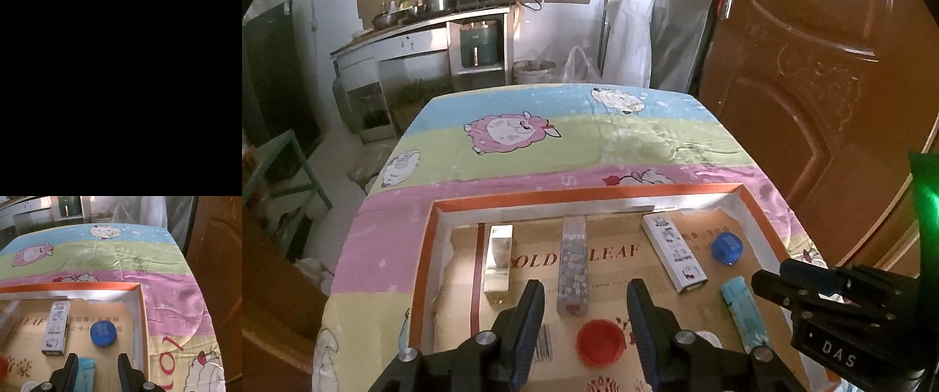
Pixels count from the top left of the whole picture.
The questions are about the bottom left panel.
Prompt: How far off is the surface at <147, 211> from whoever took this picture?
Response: 1.121 m.

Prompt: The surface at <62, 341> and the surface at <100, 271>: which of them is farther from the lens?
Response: The surface at <100, 271>.

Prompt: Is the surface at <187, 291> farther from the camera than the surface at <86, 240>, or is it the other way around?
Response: The surface at <86, 240>.

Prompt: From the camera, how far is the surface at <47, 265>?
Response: 0.277 m.

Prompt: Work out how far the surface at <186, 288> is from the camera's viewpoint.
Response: 0.243 m.

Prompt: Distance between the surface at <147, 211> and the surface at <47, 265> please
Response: 1.129 m.

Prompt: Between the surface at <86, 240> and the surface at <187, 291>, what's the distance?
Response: 0.257 m.

